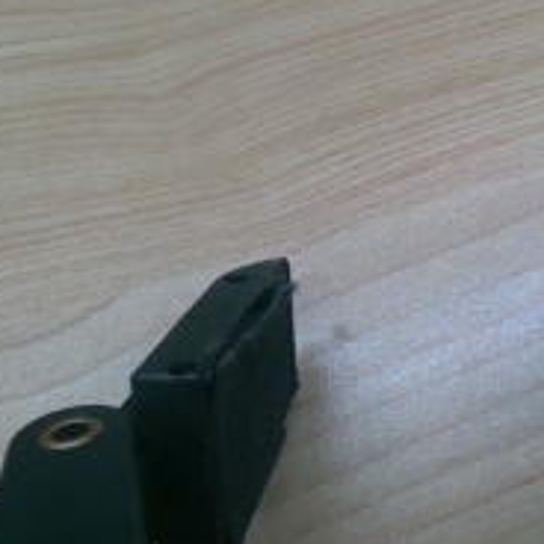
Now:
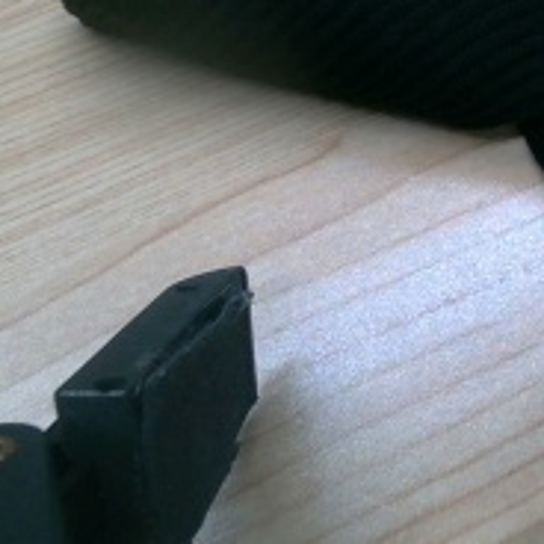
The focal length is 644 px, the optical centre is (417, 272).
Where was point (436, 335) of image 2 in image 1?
out of view
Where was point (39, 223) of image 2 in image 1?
out of view
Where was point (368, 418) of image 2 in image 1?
out of view
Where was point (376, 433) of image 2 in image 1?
out of view
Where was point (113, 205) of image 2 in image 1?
out of view
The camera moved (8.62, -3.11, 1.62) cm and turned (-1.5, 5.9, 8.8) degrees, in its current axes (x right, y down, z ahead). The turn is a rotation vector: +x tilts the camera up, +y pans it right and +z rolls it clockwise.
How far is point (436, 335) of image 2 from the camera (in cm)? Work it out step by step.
In image 1: out of view, so can't triangulate
Depth ~ 11.3 cm
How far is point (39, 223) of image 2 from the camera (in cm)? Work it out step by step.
In image 1: out of view, so can't triangulate
Depth ~ 12.3 cm
